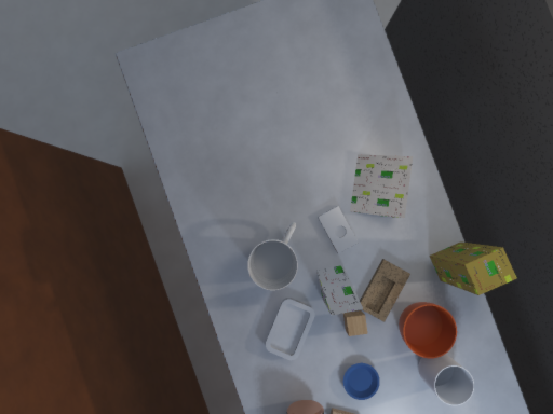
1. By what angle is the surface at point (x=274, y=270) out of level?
0°
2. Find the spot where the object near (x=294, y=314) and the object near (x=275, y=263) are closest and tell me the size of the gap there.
4 cm
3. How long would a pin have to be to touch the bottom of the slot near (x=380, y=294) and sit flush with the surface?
1 cm
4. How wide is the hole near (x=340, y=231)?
2 cm
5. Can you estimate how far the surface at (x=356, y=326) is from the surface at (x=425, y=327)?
14 cm
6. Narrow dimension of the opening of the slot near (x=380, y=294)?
3 cm
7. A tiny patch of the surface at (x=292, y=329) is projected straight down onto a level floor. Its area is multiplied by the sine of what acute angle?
90°
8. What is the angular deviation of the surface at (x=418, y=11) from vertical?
0°
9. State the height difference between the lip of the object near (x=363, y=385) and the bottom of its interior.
1 cm
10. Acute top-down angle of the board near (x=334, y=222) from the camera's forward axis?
29°
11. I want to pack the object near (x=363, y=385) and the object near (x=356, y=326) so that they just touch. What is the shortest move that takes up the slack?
6 cm
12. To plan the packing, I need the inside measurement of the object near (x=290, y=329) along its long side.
9 cm
